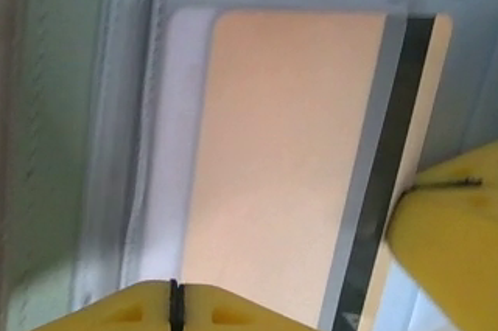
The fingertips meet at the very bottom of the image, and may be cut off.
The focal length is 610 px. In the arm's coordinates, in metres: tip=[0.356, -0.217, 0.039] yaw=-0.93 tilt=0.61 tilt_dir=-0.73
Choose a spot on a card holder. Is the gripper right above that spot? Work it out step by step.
Card holder: pixel (52, 149)
Where the gripper would land: (133, 270)
Offset right in the image ≈ -0.011 m
Offset up in the image ≈ 0.025 m
Image right, in the arm's axes = (cos(yaw), sin(yaw)) = (cos(-0.93), sin(-0.93)) = (0.598, -0.802)
Image up, in the arm's axes = (-sin(yaw), cos(yaw)) = (0.802, 0.598)
Move = offset right · image right + offset up · image up = -0.011 · (0.598, -0.802) + 0.025 · (0.802, 0.598) = (0.013, 0.024) m
Goal = tip + move = (0.356, -0.217) + (0.013, 0.024) = (0.369, -0.193) m
Length of the move = √(0.013² + 0.024²) = 0.027 m
Lined up (within 0.02 m)? 0.027 ≥ 0.02, so no
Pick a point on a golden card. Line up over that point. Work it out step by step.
Golden card: pixel (285, 149)
Where the gripper would land: (133, 270)
Offset right in the image ≈ 0.031 m
Offset up in the image ≈ 0.015 m
Image right, in the arm's axes = (cos(yaw), sin(yaw)) = (cos(-0.93), sin(-0.93)) = (0.598, -0.802)
Image up, in the arm's axes = (-sin(yaw), cos(yaw)) = (0.802, 0.598)
Move = offset right · image right + offset up · image up = 0.031 · (0.598, -0.802) + 0.015 · (0.802, 0.598) = (0.031, -0.016) m
Goal = tip + move = (0.356, -0.217) + (0.031, -0.016) = (0.387, -0.233) m
Length of the move = √(0.031² + (-0.016)²) = 0.035 m
Lined up to begin with (within 0.02 m)? 0.035 ≥ 0.02, so no
